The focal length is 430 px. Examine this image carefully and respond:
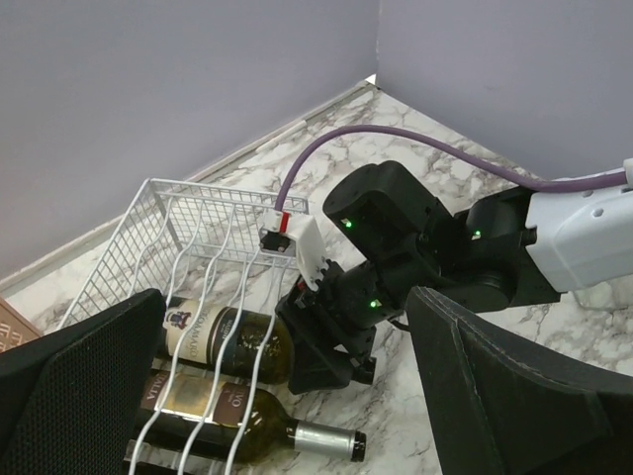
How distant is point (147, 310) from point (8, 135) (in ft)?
1.710

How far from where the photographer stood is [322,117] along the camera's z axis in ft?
2.727

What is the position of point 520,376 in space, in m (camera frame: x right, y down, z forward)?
(0.036, 0.025, 0.076)

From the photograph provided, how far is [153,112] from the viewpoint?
0.628 meters

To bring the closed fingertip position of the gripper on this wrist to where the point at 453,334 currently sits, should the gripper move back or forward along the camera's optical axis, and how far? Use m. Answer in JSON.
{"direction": "back", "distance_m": 0.041}

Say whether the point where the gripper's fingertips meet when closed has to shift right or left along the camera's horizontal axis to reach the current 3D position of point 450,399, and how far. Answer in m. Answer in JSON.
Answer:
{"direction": "right", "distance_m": 0.045}

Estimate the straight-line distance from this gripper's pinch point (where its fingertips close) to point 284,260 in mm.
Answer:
469

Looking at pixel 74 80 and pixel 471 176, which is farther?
pixel 471 176

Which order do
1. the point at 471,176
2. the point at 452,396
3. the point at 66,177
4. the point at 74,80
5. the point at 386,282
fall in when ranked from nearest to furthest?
the point at 452,396 < the point at 386,282 < the point at 74,80 < the point at 66,177 < the point at 471,176

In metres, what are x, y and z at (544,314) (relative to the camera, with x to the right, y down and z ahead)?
(0.291, 0.098, 0.550)

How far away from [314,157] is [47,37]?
1.377 ft

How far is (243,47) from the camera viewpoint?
670mm

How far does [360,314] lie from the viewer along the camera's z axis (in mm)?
370

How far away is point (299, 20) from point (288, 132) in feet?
0.624

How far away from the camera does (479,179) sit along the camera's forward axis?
709 mm

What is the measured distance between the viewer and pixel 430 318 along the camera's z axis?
0.127m

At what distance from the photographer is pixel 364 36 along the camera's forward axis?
0.842 meters

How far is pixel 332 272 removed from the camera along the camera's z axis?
1.349 ft

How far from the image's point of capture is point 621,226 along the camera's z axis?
9.40 inches

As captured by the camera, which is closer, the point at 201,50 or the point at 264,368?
the point at 264,368

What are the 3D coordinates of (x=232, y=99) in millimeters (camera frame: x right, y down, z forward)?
(-140, -230, 714)

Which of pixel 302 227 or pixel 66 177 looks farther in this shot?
pixel 66 177

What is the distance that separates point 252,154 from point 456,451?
27.94 inches

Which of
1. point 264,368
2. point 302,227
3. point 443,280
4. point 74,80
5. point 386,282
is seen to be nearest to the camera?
point 443,280

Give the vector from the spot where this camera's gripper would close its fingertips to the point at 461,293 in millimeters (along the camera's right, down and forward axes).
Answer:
(114, 19, 158)

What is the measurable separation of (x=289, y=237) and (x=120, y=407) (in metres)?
0.277
